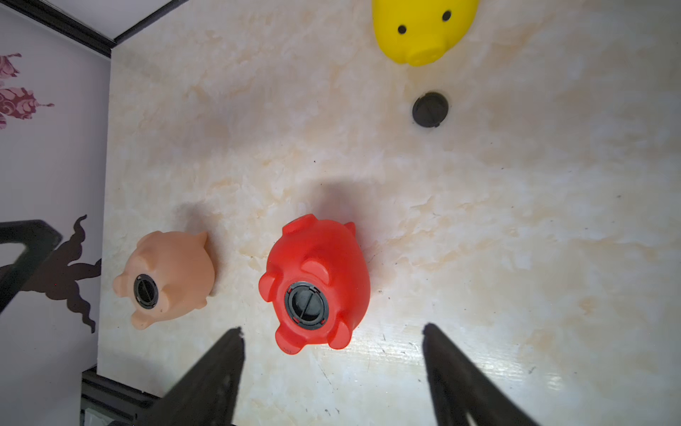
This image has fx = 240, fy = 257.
**Question:** side-to-side offset of the red piggy bank at (315, 278) from fingertips
**Answer:** Maybe 1.5 cm left.

**Question:** To center the gripper on the yellow piggy bank at (417, 28), go left or right?
**Answer:** I'd say right.

**Question:** Project the fingertip-to-yellow piggy bank at (417, 28) vector onto the approach axis: how long is it?
**Answer:** It's 19.4 cm.

**Question:** How far ahead, along the approach direction, is the red piggy bank at (315, 278) from the gripper fingers?
**Answer:** 9.5 cm.

